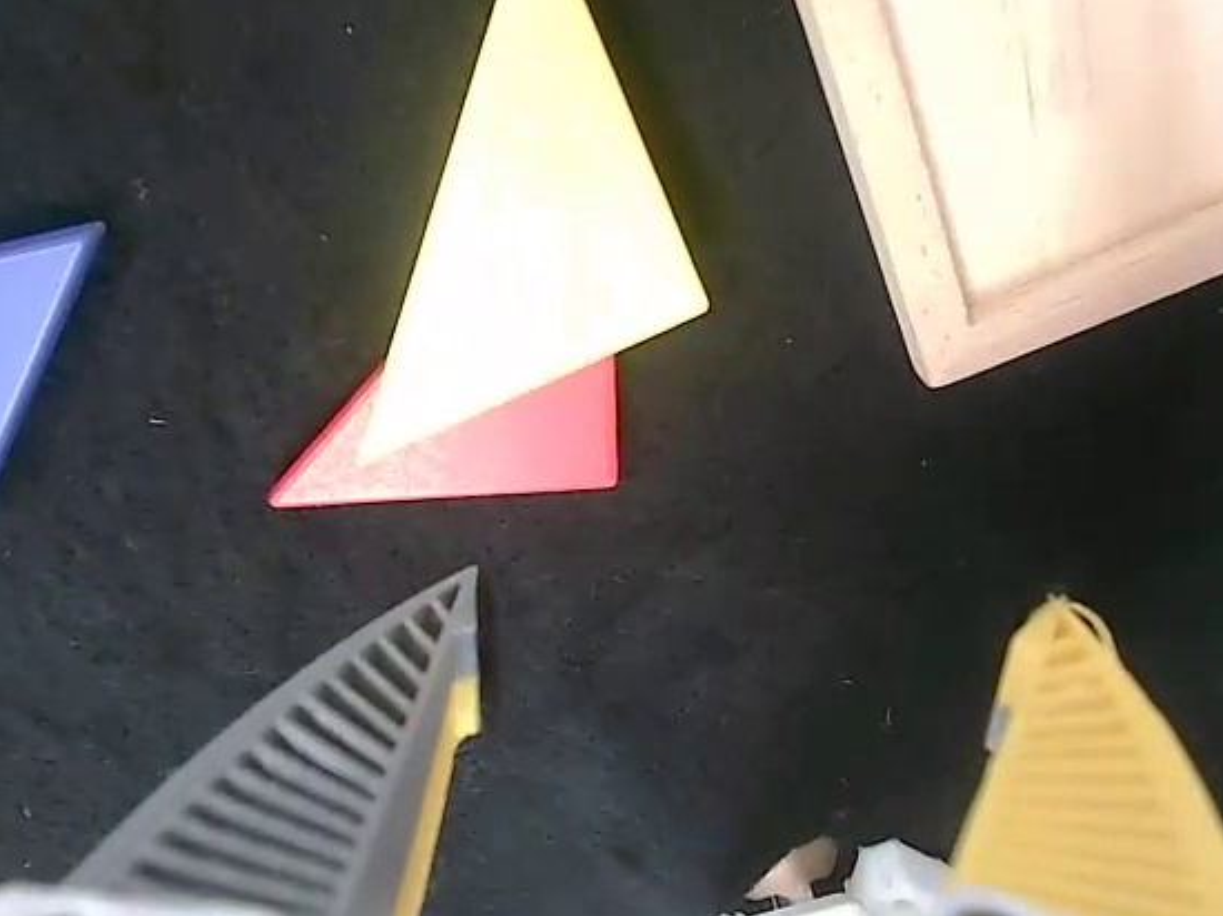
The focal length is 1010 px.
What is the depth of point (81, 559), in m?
0.208
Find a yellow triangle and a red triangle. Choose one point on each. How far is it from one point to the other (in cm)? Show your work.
Yellow triangle: at (552, 263), depth ≈ 16.4 cm
Red triangle: at (552, 441), depth ≈ 18.8 cm
Difference across the image ≈ 2.9 cm
Depth difference = 18.8 − 16.4 = 2.4 cm
Total distance = √(difference across the image² + depth difference²) = √(2.9² + 2.4²) = 3.8 cm
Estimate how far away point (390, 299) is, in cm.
18.1
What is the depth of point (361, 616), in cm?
21.8
